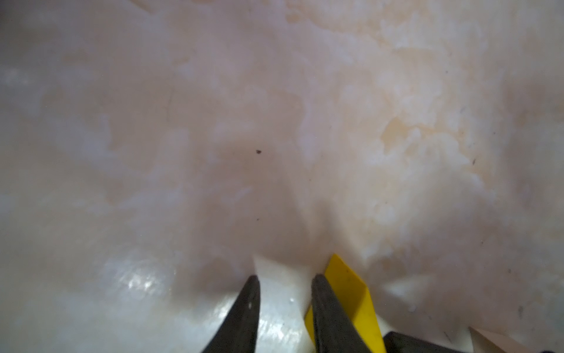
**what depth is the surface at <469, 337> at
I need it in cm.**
15.4 centimetres

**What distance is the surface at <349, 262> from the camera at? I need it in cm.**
11.4 centimetres

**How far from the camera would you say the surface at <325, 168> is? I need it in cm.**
10.4 centimetres

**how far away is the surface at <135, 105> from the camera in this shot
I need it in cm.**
7.8 centimetres

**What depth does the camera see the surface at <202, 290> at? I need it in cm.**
9.3 centimetres

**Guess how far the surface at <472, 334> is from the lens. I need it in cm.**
15.2 centimetres

